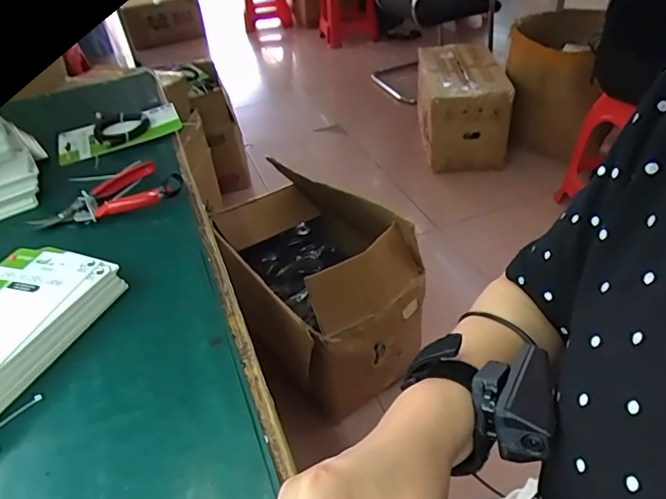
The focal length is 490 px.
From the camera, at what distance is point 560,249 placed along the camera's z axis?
0.33 m

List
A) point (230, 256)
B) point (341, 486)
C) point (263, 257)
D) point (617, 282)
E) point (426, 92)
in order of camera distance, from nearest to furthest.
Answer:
point (341, 486) < point (617, 282) < point (230, 256) < point (263, 257) < point (426, 92)

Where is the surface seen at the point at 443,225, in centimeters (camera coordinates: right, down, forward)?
(40.9, -9.0, 181.1)

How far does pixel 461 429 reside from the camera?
0.853 ft

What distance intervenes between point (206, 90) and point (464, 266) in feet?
3.62

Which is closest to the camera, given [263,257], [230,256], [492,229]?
[230,256]

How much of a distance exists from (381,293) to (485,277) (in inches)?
36.48

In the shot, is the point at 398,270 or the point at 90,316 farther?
the point at 398,270

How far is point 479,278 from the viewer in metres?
1.83

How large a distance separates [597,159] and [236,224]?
1.42m

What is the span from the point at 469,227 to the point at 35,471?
1.65m

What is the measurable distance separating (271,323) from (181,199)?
0.56 metres

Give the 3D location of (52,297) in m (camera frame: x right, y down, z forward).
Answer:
(-0.247, 0.043, 0.430)

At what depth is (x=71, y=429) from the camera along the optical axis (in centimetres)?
36.0

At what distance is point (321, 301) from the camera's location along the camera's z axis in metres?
0.97

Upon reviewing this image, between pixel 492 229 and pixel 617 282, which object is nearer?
pixel 617 282

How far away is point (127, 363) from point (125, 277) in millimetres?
109

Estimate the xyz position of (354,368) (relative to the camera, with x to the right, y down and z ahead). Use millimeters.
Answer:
(51, 284, 1160)

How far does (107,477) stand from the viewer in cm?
33.2

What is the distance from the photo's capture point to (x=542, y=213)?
1835mm

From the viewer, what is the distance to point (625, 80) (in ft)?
4.45

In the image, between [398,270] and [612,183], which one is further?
[398,270]

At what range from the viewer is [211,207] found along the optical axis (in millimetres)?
1629
